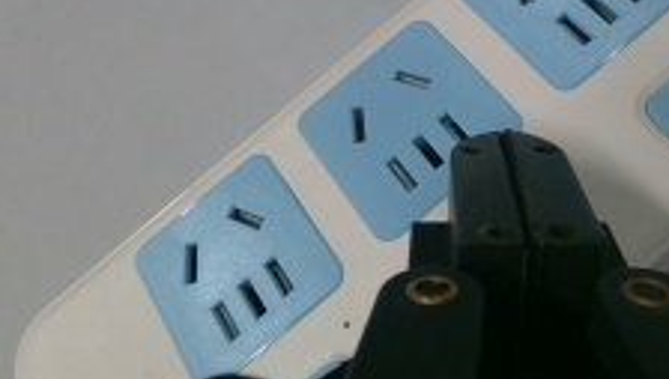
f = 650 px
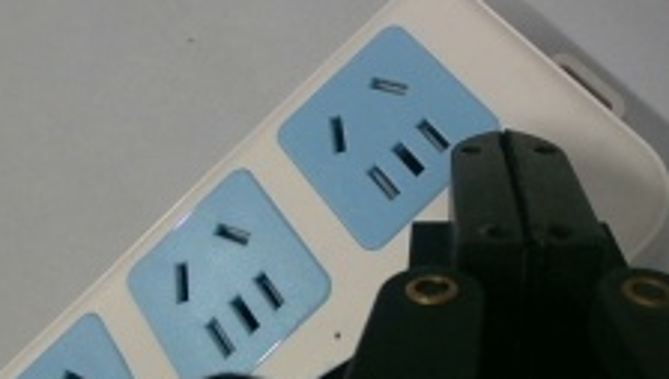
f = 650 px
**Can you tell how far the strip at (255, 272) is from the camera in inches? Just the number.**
5.0

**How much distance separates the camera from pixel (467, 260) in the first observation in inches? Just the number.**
2.9

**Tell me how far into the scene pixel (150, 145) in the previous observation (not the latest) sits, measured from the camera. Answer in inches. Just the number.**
7.3

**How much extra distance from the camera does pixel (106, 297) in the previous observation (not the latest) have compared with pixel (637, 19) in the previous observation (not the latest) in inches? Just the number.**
1.2

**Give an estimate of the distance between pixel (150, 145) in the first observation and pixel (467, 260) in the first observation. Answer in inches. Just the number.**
5.2

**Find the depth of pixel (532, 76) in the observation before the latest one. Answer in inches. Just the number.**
4.5

